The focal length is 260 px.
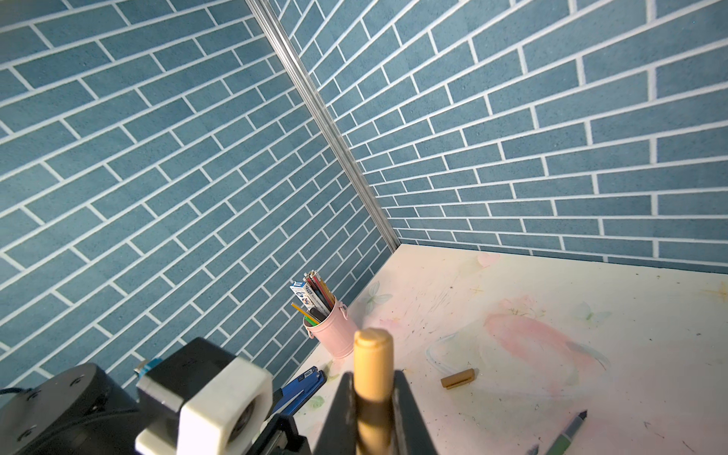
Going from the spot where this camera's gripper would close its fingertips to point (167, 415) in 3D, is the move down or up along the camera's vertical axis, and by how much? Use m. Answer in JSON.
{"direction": "down", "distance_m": 0.020}

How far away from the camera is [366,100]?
0.605 m

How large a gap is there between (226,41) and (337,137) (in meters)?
0.321

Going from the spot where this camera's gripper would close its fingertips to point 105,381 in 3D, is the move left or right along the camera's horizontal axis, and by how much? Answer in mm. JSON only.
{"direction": "left", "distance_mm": 147}

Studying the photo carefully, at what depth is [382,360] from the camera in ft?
0.268

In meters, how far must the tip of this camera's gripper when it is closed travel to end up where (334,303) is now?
0.526

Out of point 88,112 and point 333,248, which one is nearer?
point 88,112

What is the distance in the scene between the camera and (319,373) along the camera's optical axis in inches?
23.64

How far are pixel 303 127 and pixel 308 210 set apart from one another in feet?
0.696

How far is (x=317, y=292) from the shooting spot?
1.950 feet

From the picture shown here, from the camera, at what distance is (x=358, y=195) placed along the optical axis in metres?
0.822

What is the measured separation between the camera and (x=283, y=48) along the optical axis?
0.649 meters

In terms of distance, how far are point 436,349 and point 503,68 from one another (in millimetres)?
469

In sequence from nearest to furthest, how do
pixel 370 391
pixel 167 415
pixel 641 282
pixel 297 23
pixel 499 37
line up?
pixel 370 391 < pixel 167 415 < pixel 499 37 < pixel 641 282 < pixel 297 23

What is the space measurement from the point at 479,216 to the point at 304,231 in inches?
17.87

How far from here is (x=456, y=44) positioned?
41.3 cm

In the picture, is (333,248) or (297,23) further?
(333,248)

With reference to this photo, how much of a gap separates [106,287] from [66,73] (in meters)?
0.357

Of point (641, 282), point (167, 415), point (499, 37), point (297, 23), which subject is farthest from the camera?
point (297, 23)

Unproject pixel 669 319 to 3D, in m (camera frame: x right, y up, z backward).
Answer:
(0.425, -0.109, -0.358)

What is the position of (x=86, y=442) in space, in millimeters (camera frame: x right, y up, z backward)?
(-142, -97, -129)

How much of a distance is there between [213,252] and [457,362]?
22.07 inches

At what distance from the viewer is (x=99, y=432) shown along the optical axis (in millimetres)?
128

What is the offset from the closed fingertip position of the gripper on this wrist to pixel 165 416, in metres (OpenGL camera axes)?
(-0.086, -0.021, -0.013)

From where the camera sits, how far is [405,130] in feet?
1.914

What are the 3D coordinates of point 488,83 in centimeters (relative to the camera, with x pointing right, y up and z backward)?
(19.9, 23.2, -41.8)

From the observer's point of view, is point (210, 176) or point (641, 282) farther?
point (210, 176)
